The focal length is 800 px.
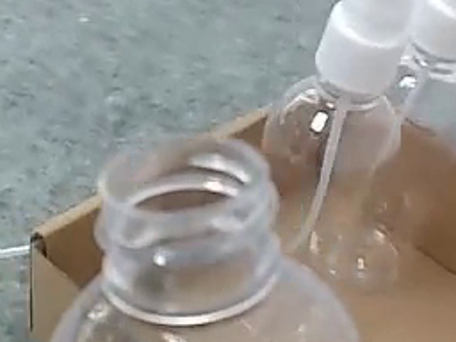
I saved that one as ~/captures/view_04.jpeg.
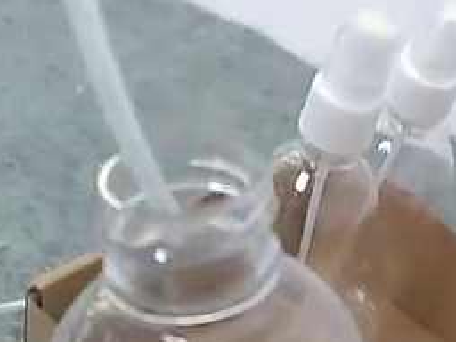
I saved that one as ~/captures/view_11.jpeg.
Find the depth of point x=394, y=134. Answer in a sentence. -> Its depth is about 0.275 metres.
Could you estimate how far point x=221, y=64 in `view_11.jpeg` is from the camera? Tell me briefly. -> Estimated at 0.492 metres.
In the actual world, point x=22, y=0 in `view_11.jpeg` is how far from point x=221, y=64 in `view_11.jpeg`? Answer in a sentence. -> I'd say 0.130 metres.
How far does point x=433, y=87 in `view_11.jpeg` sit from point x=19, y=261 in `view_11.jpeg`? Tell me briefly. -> Somewhere around 0.180 metres.
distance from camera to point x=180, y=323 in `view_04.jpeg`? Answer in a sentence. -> I'd estimate 0.097 metres.
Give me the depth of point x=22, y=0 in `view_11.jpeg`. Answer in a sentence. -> I'd estimate 0.504 metres.
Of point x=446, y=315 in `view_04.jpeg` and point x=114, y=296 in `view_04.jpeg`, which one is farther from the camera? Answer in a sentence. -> It would be point x=446, y=315 in `view_04.jpeg`.
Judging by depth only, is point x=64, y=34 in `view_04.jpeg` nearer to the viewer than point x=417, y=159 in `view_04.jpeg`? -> no
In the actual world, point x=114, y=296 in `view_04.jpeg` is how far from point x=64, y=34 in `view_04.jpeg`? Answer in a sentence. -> They're about 0.325 metres apart.
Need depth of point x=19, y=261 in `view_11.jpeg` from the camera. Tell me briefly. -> 0.331 metres or so.
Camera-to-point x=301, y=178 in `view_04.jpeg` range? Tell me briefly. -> Depth: 0.258 metres.
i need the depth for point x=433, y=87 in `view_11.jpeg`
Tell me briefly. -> 0.260 metres, roughly.
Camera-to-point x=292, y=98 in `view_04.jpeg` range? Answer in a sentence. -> It's roughly 0.250 metres from the lens.
